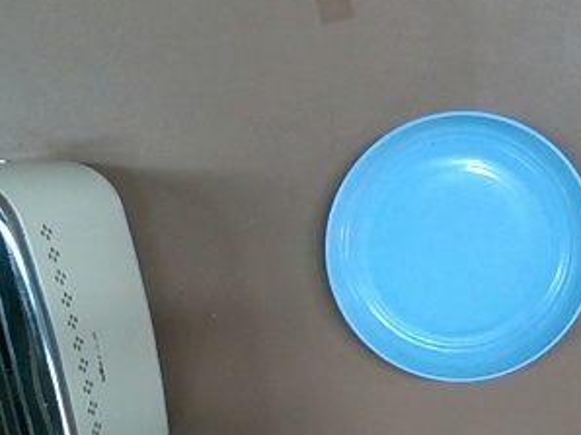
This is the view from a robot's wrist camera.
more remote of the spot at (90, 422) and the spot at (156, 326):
spot at (156, 326)
